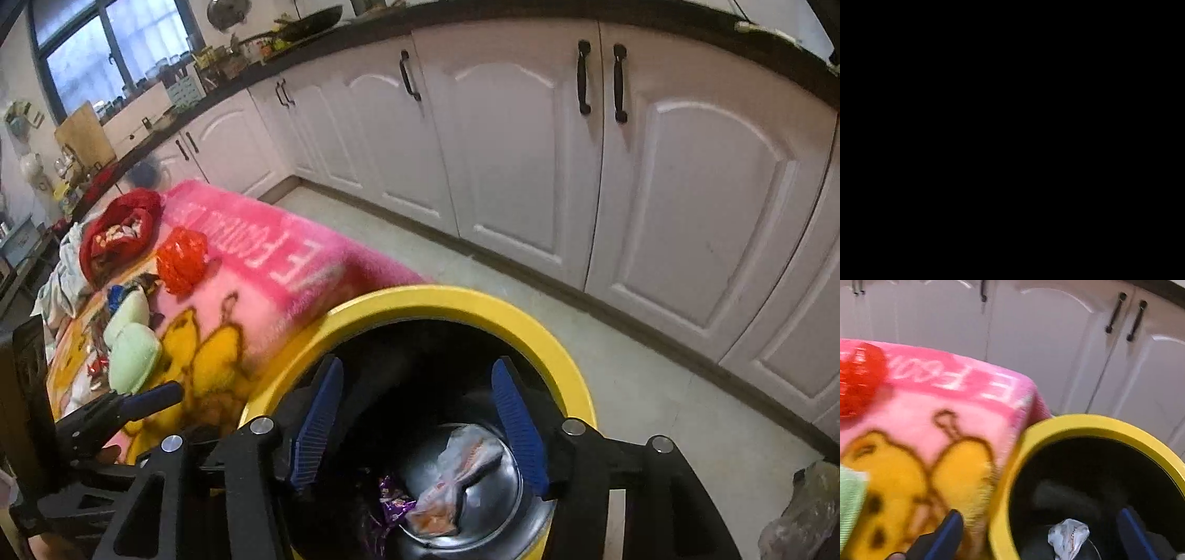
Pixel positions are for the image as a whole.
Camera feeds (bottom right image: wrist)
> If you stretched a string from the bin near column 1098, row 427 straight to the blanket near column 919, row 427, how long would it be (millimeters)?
Somewhere around 215 millimeters.
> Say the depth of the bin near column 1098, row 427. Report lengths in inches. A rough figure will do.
11 inches from the camera.
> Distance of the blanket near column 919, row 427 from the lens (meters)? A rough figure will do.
Depth: 0.18 meters.
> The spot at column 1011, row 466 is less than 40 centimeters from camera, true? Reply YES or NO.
YES
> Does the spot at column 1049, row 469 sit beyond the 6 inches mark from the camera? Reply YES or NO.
YES
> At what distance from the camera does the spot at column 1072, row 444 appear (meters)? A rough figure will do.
I'd estimate 0.29 meters.
